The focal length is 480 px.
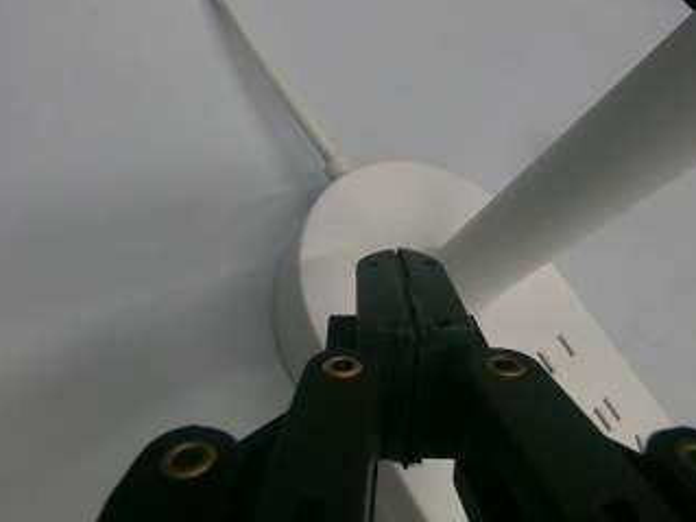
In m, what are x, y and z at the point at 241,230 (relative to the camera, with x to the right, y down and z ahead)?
(-0.037, -0.011, 0.166)

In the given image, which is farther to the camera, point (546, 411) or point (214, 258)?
point (214, 258)

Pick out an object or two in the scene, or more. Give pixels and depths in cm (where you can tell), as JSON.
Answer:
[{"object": "stem", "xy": [642, 138], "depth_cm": 8.6}, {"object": "white cord", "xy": [280, 92]}]

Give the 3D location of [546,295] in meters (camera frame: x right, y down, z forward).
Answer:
(0.069, 0.012, 0.165)

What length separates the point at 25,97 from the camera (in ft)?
0.52

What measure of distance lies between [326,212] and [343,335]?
0.214 feet

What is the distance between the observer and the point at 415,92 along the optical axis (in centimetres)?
24.1

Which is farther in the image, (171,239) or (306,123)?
(306,123)

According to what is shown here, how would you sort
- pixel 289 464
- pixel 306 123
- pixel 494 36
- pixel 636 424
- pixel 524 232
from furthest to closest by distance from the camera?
pixel 494 36, pixel 306 123, pixel 636 424, pixel 524 232, pixel 289 464

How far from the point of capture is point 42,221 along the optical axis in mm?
142

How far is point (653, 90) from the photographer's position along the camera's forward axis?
82 millimetres

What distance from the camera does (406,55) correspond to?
25.3cm

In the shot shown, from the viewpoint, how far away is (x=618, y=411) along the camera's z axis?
15.3 cm

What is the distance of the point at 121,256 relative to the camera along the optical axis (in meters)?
0.15

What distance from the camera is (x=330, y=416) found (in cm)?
6.1

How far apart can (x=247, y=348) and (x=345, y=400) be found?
89mm

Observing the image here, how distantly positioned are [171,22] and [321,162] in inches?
3.45

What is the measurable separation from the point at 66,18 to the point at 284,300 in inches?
5.58
